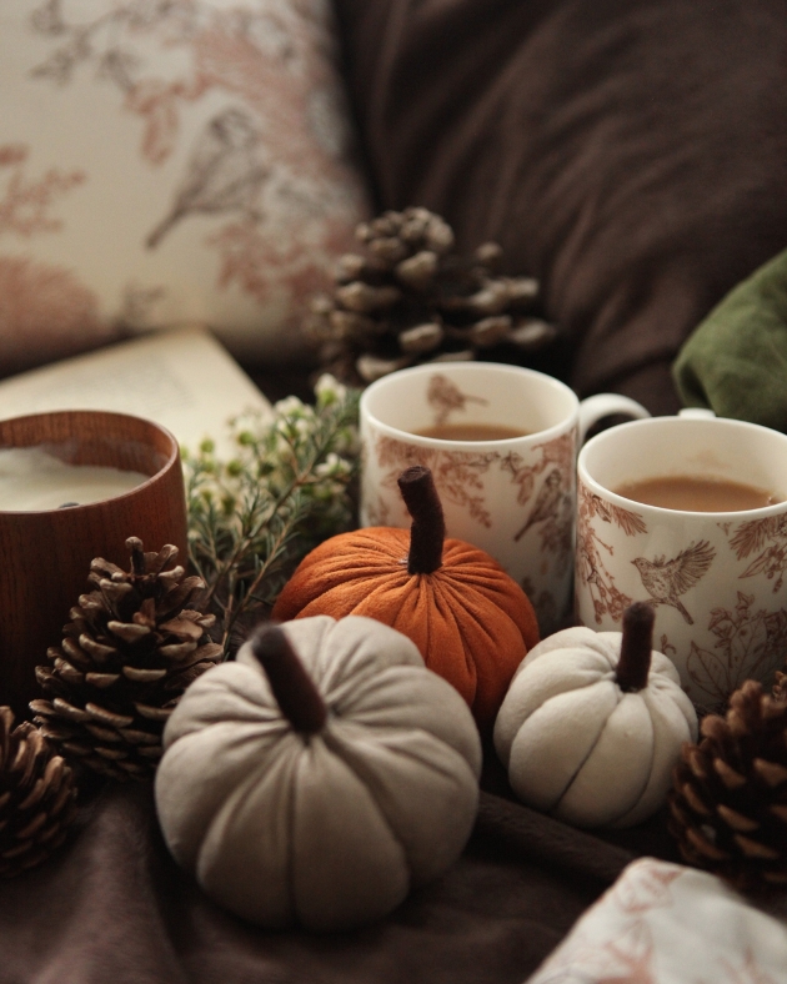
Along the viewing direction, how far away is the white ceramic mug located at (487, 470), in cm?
54.4 centimeters.

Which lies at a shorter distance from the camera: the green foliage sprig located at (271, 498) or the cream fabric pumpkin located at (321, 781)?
The cream fabric pumpkin.

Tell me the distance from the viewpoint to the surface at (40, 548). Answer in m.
0.479 meters.

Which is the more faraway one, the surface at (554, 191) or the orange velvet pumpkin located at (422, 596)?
The surface at (554, 191).

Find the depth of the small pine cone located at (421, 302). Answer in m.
0.692 meters.

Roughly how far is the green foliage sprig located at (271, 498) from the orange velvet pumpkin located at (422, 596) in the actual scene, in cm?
12.0 centimeters.

